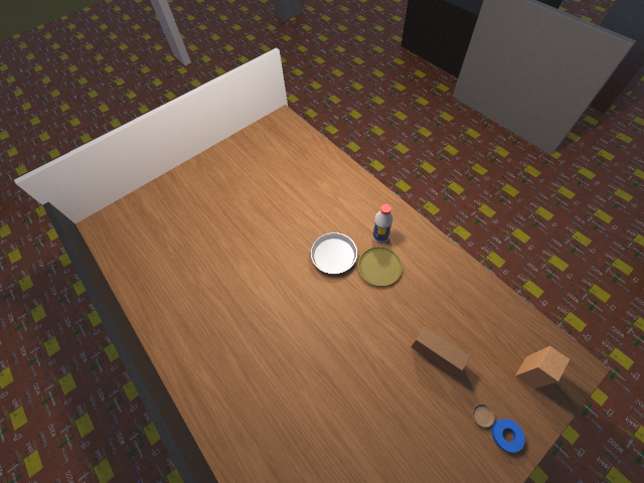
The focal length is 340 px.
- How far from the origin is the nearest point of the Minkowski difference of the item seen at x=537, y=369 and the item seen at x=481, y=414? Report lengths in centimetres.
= 11.8
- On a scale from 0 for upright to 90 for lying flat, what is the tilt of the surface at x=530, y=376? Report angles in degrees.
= 0
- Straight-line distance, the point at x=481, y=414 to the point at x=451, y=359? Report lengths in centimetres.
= 16.1
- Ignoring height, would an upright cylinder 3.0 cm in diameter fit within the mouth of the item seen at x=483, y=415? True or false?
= true
